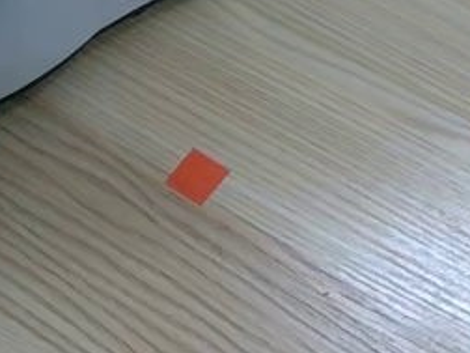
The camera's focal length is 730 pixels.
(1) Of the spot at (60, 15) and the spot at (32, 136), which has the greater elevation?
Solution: spot at (60, 15)
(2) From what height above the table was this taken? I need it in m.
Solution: 0.282
